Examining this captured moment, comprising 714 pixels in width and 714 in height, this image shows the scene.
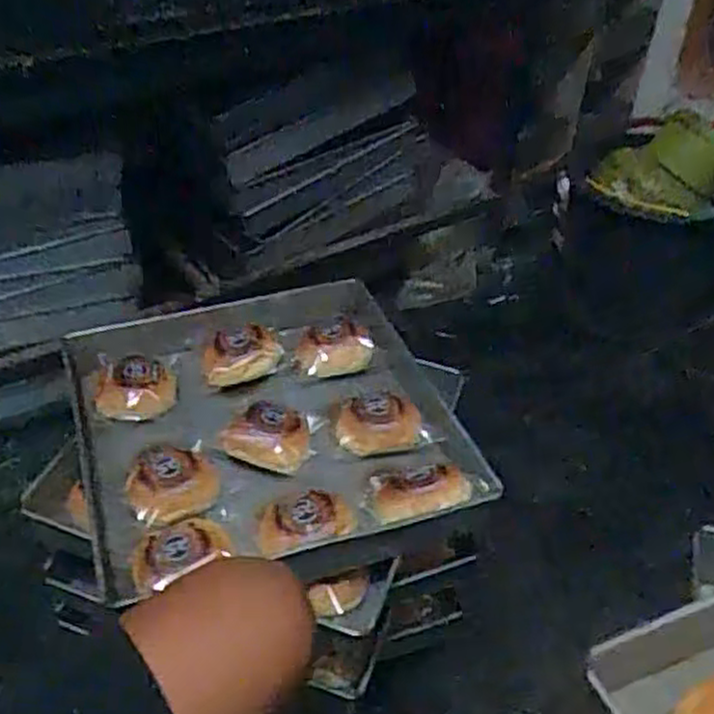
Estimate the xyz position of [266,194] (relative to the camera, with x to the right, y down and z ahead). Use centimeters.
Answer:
(-15.4, -27.7, 129.0)

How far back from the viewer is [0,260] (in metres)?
1.186

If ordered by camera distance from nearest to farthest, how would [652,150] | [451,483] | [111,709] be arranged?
[451,483] < [111,709] < [652,150]

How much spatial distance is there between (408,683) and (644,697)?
1.543ft

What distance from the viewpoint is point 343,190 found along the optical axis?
130.2 cm

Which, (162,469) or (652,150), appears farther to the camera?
(652,150)

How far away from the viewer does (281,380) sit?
3.165 ft

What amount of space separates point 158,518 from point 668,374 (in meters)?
1.041

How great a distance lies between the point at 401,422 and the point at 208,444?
22.4 cm

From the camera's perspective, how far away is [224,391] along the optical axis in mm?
950

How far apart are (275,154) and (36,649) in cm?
83.5

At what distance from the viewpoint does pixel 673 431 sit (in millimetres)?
1435

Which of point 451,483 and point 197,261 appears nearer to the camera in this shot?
point 451,483

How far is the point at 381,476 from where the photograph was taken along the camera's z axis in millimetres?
847

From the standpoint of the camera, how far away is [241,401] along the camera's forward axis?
90.6 centimetres

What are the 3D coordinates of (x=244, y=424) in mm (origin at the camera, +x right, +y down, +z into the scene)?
(-130, 77, 872)

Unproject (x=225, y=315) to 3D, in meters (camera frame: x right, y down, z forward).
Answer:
(-0.169, -0.054, 0.972)

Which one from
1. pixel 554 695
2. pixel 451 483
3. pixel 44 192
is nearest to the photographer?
pixel 451 483

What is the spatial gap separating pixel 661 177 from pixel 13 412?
1.199 meters

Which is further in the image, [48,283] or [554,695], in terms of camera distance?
[48,283]

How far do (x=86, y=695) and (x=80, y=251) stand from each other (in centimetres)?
66.6

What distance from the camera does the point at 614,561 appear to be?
36.60 inches

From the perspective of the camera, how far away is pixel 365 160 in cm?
127.1
